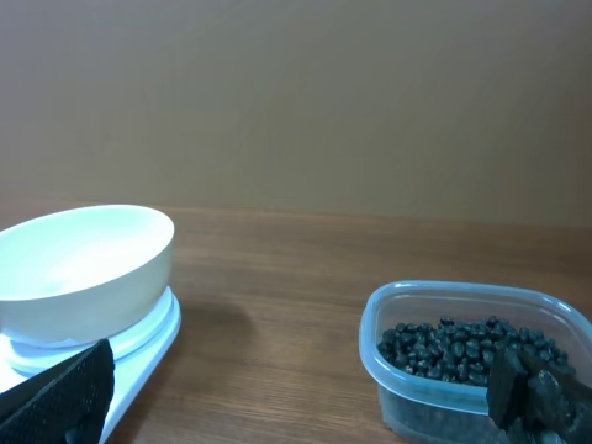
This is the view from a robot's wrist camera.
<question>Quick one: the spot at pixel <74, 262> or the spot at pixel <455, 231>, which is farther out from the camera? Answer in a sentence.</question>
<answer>Of the spot at pixel <455, 231> and the spot at pixel <74, 262>, the more distant from the viewpoint is the spot at pixel <455, 231>.</answer>
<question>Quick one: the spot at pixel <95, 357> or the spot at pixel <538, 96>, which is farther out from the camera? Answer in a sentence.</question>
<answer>Of the spot at pixel <538, 96> and the spot at pixel <95, 357>, the more distant from the viewpoint is the spot at pixel <538, 96>.</answer>
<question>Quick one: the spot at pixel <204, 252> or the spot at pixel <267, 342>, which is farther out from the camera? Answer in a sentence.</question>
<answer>Of the spot at pixel <267, 342> and the spot at pixel <204, 252>, the more distant from the viewpoint is the spot at pixel <204, 252>.</answer>
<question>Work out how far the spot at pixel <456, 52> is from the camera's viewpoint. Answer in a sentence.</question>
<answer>The photo places the spot at pixel <456, 52> at a depth of 51.1 cm.</answer>
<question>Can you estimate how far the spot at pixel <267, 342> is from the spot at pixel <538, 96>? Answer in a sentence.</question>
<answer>A straight line from the spot at pixel <538, 96> to the spot at pixel <267, 342> would be 46.5 cm long.</answer>
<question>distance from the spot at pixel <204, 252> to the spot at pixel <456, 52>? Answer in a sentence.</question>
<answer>The spot at pixel <204, 252> and the spot at pixel <456, 52> sit about 42.6 cm from each other.</answer>
